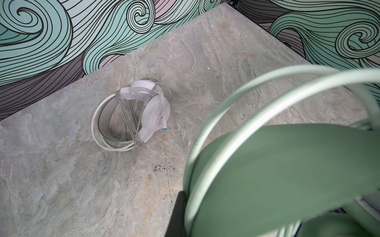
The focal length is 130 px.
> Depth of the surface at (47, 147) minus depth of the green headband strap at (288, 174)?
1. 25 inches
2. 13 inches
2
> Which lies at the greater depth: the surface at (110, 30) or the surface at (58, 10)?
1. the surface at (110, 30)
2. the surface at (58, 10)
1
> Tell me the distance from the viewpoint to the white headphones at (131, 114).
1. 4 inches
2. 17 inches
3. 9 inches
4. 33 inches
2
> Please compute the straight-line distance between the green headband strap at (288, 174) and the white headphones at (131, 114).
1. 33 inches
2. 17 inches
2
> How distant is the surface at (176, 140) from the surface at (61, 17)?
1. 18 inches
2. 30 inches
1
> Where along the depth axis is the surface at (197, 103), counting from the camera?
1. 31 inches
2. 17 inches
2
